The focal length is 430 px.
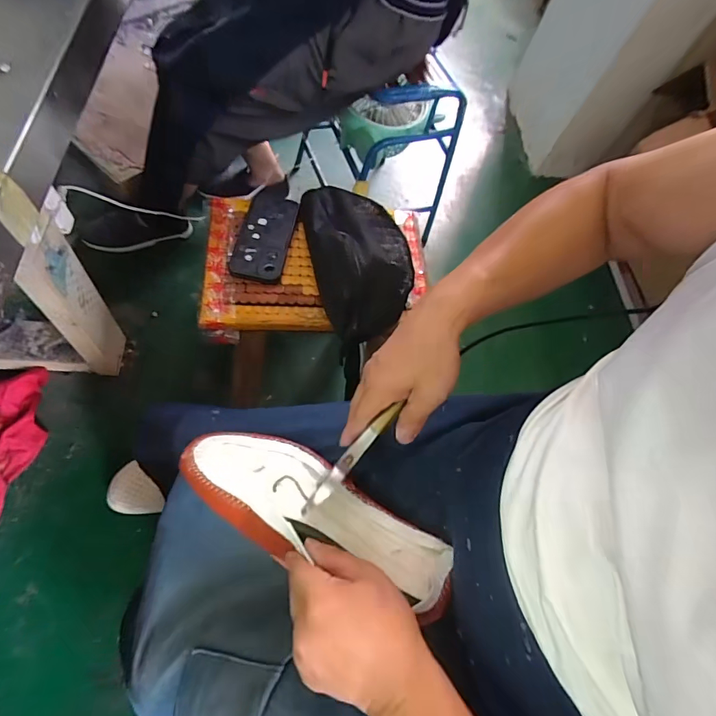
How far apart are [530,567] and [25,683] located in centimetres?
93.3

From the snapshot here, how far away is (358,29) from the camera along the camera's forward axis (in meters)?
0.715

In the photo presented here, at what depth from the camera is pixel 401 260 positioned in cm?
63.7

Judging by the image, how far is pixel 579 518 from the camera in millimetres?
283

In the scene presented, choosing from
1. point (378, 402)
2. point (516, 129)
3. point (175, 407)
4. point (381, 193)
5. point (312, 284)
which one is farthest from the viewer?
point (516, 129)

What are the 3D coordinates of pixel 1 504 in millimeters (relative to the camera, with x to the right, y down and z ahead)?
(-727, 296, 829)

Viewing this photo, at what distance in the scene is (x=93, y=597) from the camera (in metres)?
0.810

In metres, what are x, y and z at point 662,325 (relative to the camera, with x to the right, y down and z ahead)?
(0.195, -0.022, 0.286)

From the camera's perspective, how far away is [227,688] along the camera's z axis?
37.8 cm

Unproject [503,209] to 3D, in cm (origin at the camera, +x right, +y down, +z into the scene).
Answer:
(55.4, -57.6, 166.3)

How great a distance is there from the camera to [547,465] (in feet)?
1.050

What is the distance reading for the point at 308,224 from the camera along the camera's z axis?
2.169 feet

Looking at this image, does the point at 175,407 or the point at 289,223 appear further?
the point at 289,223

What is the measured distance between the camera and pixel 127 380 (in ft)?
3.240

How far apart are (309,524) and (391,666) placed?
126 millimetres

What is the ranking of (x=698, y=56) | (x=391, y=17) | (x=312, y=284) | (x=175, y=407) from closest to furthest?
(x=175, y=407)
(x=312, y=284)
(x=391, y=17)
(x=698, y=56)

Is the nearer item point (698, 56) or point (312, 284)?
point (312, 284)

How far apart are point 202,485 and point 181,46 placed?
2.843 ft

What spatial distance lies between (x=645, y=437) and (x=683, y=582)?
78 millimetres

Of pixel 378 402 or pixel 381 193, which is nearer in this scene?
pixel 378 402

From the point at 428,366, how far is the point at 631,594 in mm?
190

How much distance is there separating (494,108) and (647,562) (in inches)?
84.83

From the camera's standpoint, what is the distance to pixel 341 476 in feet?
1.195
